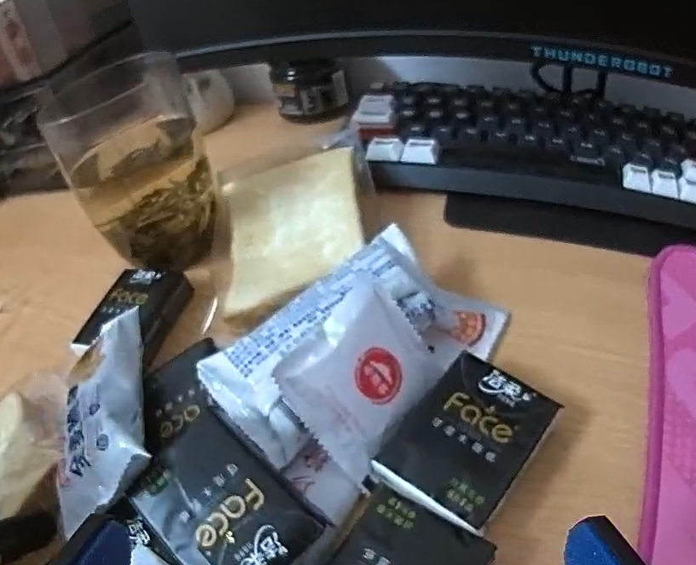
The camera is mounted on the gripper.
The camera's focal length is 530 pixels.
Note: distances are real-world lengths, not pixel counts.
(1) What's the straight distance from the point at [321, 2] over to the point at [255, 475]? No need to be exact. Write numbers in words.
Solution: Twenty-four centimetres.
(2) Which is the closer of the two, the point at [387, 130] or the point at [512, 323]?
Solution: The point at [512, 323].
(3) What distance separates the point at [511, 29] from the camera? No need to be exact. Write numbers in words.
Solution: Twenty-four centimetres.
